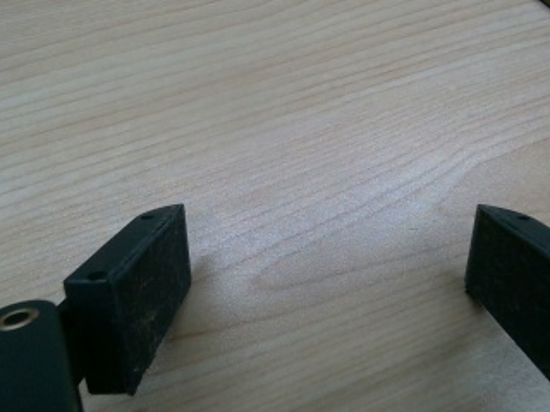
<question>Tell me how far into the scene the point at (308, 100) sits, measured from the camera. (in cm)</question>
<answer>around 14.2 cm</answer>
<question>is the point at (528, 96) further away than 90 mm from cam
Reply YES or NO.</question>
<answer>YES</answer>
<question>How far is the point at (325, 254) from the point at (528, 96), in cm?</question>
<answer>around 10.5 cm</answer>
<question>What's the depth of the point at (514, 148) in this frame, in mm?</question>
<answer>around 129 mm</answer>
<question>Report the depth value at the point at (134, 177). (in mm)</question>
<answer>around 128 mm</answer>
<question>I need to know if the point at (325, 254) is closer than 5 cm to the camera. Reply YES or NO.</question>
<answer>NO</answer>
